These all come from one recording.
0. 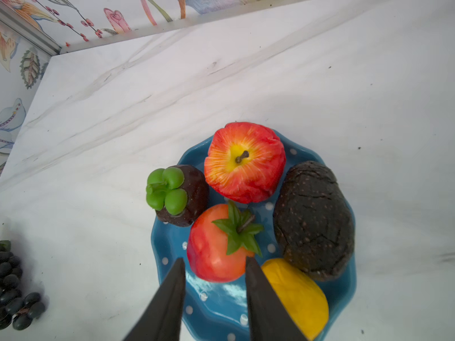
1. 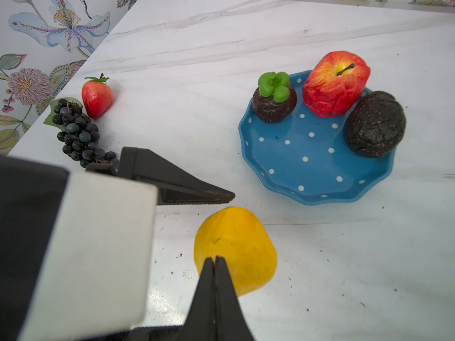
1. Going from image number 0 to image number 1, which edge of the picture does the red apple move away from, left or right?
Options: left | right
left
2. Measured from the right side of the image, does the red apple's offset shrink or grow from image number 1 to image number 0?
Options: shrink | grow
grow
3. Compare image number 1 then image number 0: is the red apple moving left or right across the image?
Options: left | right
left
